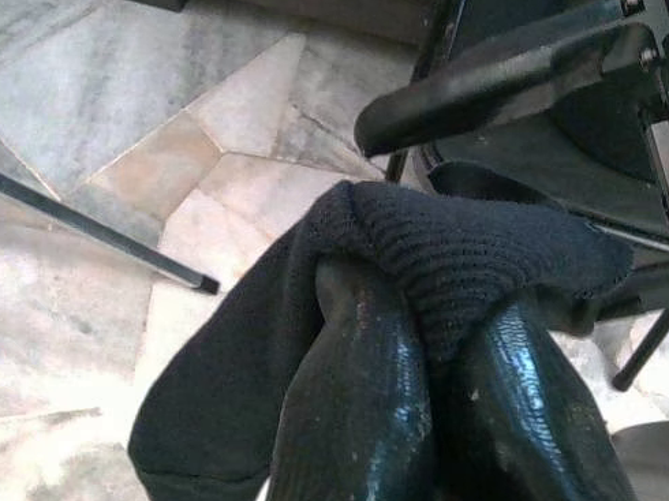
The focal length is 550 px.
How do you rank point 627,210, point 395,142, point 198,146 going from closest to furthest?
1. point 395,142
2. point 627,210
3. point 198,146

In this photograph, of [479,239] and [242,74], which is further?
[242,74]

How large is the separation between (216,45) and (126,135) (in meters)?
0.22

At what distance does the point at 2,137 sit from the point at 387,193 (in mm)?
941

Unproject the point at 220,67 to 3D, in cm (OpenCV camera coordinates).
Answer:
(-18.8, -30.4, 91.0)

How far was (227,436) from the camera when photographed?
6.39 inches

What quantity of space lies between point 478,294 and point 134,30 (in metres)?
1.01

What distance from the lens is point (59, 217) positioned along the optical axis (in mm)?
604

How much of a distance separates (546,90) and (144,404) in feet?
0.48

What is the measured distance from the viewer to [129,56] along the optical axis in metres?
0.91

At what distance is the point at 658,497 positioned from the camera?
0.34 metres

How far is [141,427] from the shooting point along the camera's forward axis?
0.18 metres

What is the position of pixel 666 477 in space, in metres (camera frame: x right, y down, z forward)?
(0.212, 0.145, 0.332)

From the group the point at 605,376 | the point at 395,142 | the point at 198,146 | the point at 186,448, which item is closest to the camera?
the point at 395,142

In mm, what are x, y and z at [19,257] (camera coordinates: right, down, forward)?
(-444, 9, 800)

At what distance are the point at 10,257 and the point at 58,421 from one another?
244 mm

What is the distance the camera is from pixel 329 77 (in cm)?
91.1

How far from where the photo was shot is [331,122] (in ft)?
2.90

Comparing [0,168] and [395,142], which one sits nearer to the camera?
[395,142]

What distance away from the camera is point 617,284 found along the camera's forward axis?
11.7cm

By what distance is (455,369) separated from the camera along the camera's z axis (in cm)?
6.2

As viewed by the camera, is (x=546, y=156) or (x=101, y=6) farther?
(x=101, y=6)

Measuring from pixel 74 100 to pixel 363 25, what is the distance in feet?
1.55
